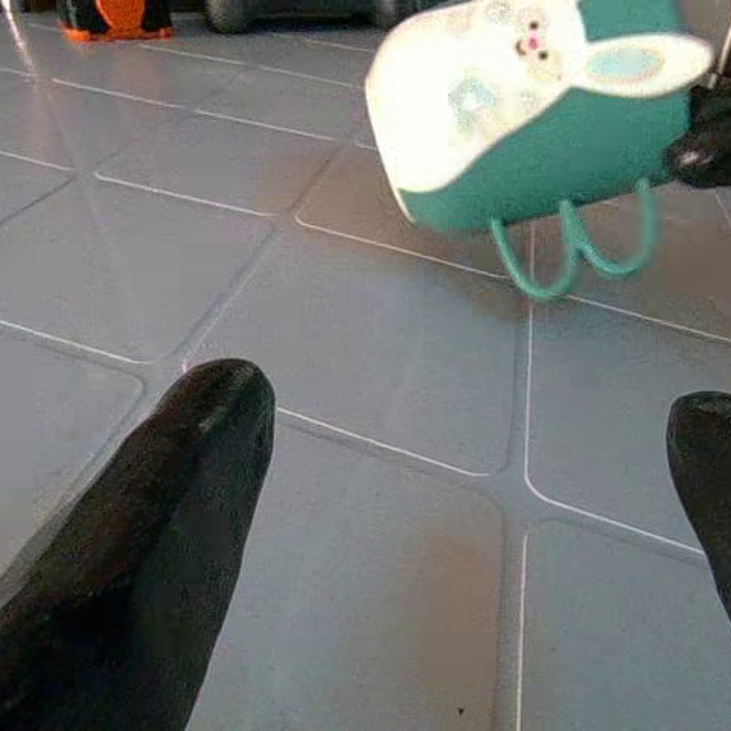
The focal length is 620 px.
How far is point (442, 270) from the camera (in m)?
0.25
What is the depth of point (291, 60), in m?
0.48
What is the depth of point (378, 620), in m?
0.13
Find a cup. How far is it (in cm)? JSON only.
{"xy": [544, 122], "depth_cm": 18.3}
